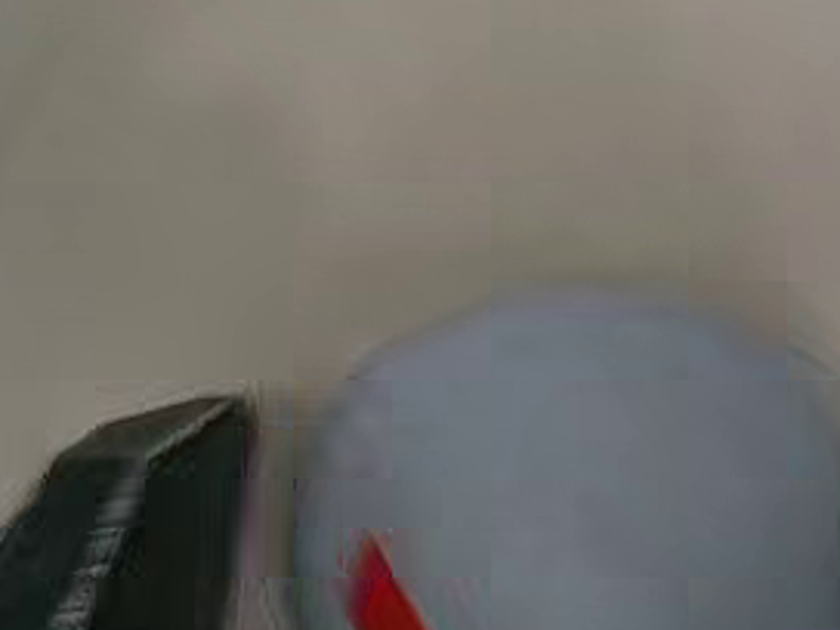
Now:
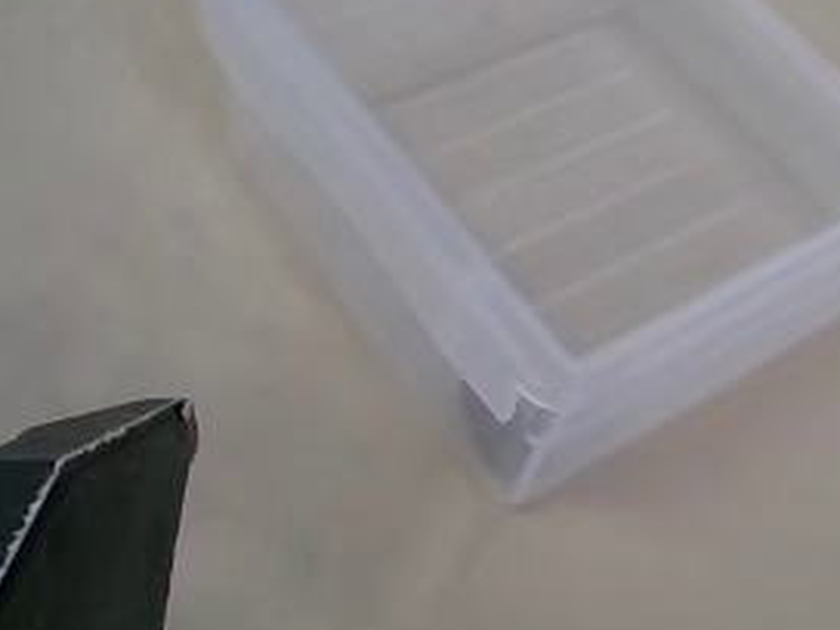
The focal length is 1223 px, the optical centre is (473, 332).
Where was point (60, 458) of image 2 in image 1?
on the gripper
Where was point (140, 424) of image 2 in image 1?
on the gripper
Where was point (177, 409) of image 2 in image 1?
on the gripper
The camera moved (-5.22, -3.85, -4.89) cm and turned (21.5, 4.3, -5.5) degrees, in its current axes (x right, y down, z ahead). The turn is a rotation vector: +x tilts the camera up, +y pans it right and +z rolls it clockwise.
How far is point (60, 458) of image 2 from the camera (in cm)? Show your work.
Same point in image 1: it moves with the camera, so can't triangulate
Estimated depth ≈ 7.8 cm
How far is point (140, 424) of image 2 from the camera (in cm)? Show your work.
Same point in image 1: it moves with the camera, so can't triangulate
Estimated depth ≈ 9.1 cm
